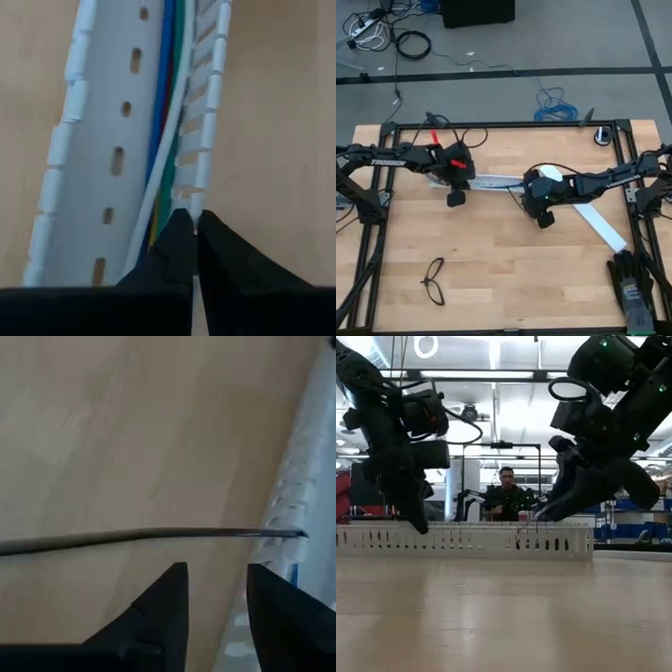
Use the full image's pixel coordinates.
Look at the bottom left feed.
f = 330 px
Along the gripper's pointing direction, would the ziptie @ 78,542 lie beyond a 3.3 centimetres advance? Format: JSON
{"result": true}
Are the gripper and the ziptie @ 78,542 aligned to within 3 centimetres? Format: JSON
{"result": false}
